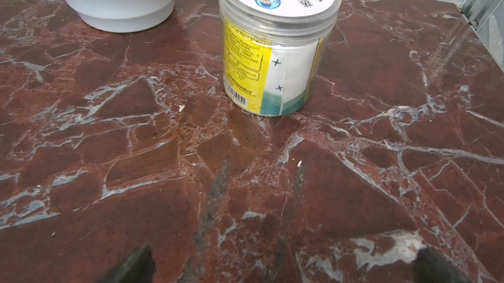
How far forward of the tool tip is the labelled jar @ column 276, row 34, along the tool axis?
102 mm

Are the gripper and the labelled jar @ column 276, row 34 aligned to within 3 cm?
no

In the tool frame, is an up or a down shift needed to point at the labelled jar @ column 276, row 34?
up

